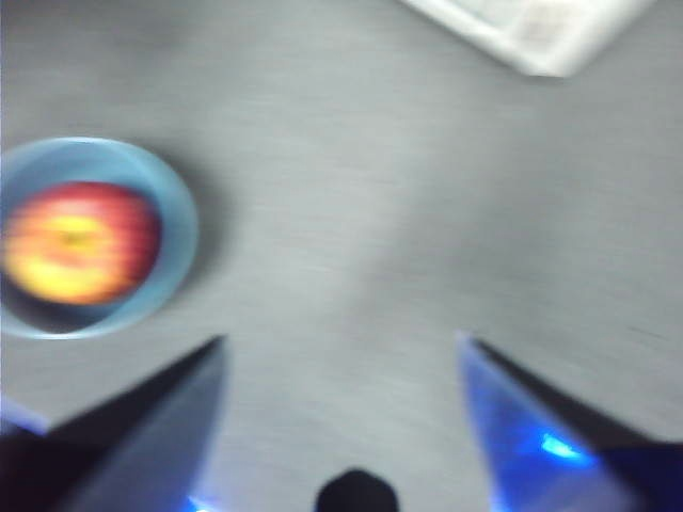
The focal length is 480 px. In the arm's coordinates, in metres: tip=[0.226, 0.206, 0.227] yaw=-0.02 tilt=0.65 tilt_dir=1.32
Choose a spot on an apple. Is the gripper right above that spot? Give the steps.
Apple: at (78, 240)
Going straight down, the gripper lands at: (294, 366)
Gap right in the picture ≈ -0.126 m
Gap up in the picture ≈ 0.064 m
Picture right, in the arm's axes = (cos(yaw), sin(yaw)) = (cos(-0.02), sin(-0.02)) = (1.000, -0.020)
Picture up, in the arm's axes = (-sin(yaw), cos(yaw)) = (0.020, 1.000)
Move = gap right × picture right + gap up × picture up = -0.126 × (1.000, -0.020) + 0.064 × (0.020, 1.000) = (-0.125, 0.067) m
Goal = tip + move = (0.226, 0.206) + (-0.125, 0.067) = (0.101, 0.273) m
Length of the move = √((-0.125)² + 0.067²) = 0.142 m
Lined up (within 0.02 m)? 0.142 ≥ 0.02, so no
